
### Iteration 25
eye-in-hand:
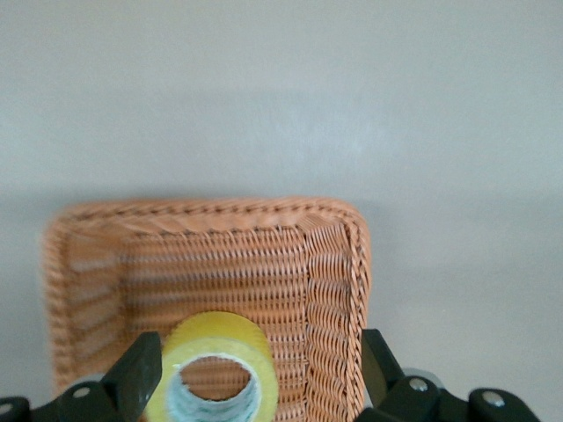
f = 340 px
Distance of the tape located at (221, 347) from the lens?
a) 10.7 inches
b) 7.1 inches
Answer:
a)

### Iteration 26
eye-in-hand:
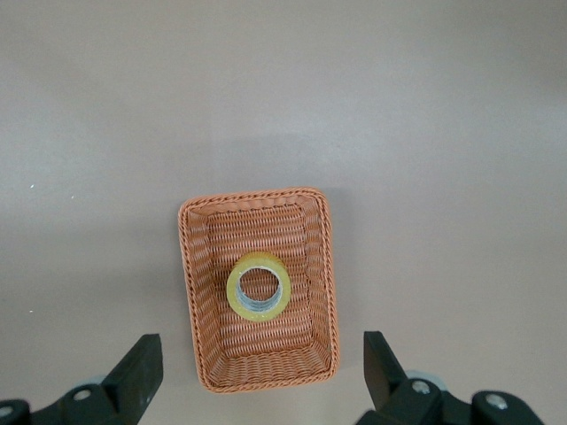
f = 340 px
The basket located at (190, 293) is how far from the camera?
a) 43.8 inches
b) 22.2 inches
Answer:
b)
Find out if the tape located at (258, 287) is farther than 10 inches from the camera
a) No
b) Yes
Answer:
b)
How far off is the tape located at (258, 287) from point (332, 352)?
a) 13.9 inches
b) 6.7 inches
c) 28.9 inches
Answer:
b)
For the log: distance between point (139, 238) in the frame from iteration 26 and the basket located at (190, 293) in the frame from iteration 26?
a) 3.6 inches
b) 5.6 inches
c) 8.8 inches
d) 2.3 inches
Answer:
b)
